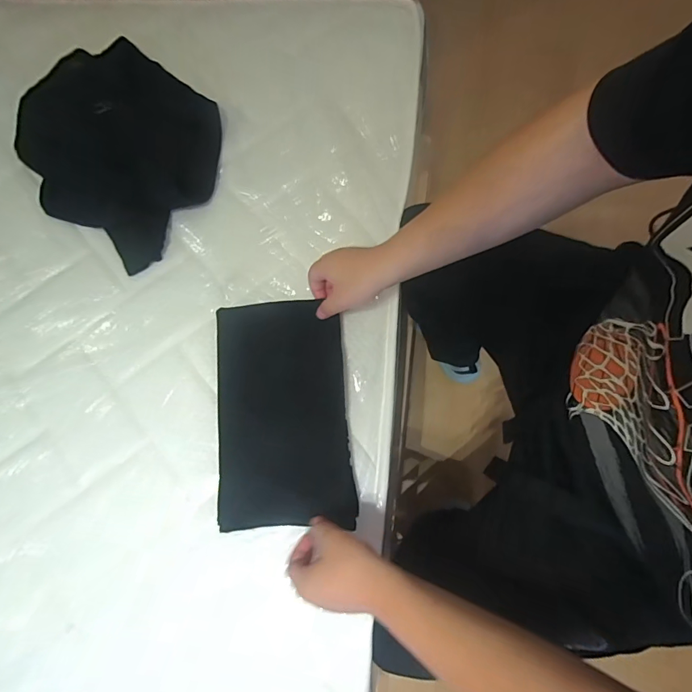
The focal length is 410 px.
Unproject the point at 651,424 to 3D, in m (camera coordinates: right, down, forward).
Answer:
(0.219, 0.057, 0.296)

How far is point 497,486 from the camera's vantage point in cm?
54.0

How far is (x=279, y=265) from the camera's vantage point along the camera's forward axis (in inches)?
24.57

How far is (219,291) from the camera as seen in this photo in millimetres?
594

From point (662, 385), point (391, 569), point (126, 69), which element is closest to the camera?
point (662, 385)

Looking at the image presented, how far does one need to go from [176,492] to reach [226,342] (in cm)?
21.2

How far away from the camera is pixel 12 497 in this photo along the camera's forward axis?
525 mm

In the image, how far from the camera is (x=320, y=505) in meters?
0.52

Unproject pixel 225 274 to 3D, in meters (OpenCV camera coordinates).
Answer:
(-0.176, -0.103, 0.603)

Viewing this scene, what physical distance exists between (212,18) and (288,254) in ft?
1.44

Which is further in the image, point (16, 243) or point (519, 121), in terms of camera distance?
point (519, 121)

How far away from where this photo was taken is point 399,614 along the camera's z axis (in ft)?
1.19

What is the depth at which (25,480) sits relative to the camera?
0.53 meters

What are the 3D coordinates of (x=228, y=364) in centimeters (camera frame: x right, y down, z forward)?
(-16.4, 2.7, 57.2)

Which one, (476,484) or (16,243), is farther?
(476,484)

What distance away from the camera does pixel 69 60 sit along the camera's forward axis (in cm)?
64.1

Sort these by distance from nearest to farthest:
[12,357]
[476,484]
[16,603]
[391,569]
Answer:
[391,569] < [16,603] < [12,357] < [476,484]

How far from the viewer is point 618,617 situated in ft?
1.31

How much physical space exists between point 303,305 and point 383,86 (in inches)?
16.46

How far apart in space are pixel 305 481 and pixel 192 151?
0.51 metres

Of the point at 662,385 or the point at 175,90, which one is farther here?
the point at 175,90

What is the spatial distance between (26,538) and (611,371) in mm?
695

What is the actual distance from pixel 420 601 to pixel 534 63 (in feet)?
6.73
